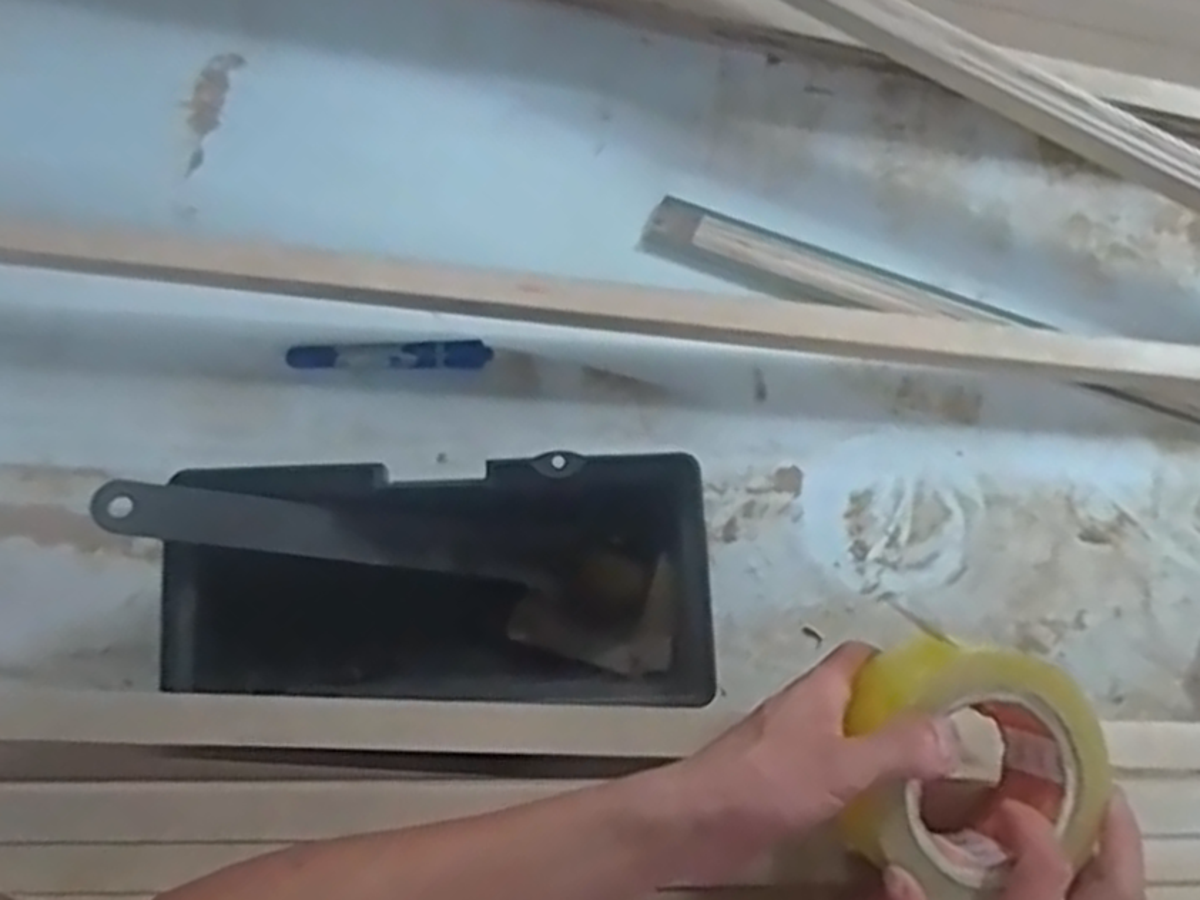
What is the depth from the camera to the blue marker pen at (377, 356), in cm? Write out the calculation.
Edges: (285, 355), (493, 354)
Real span across the line of sight: about 14.4 cm
Apparent span = sqrt((493 - 285)^2 + (355 - 354)^2) = 208 px
Focal length: about 1050 px
Depth = focal length * real span / apparent span = 1050 * 14.4 / 208 = 72.7 cm
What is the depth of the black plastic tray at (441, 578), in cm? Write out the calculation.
Edges: (92, 519), (704, 519)
Real span across the line of sight: about 36.6 cm
Apparent span = 704 - 92 = 612 px
Depth = focal length * real span / apparent span = 1050 * 36.6 / 612 = 62.8 cm
